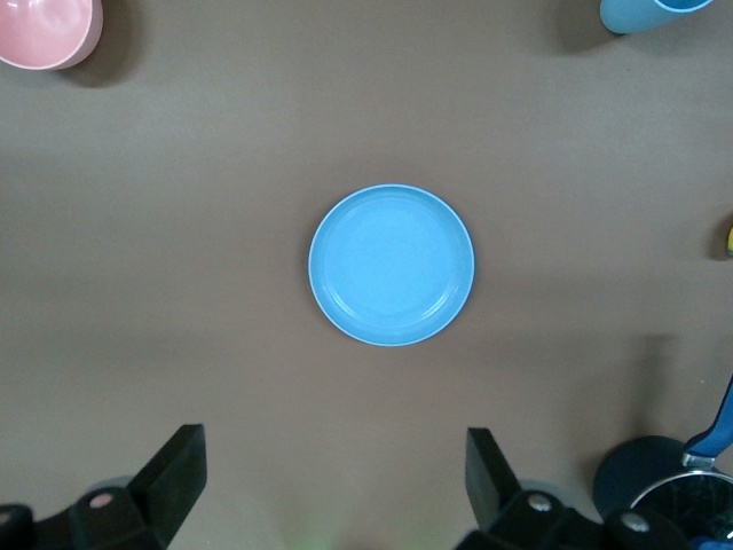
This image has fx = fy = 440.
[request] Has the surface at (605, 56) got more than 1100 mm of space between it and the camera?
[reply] No.
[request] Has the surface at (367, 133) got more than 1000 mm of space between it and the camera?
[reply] No.
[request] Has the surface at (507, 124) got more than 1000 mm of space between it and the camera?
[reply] No.
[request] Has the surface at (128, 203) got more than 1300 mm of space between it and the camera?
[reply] No.
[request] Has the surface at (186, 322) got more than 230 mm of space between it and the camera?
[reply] Yes.
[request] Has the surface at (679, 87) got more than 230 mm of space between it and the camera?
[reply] Yes.
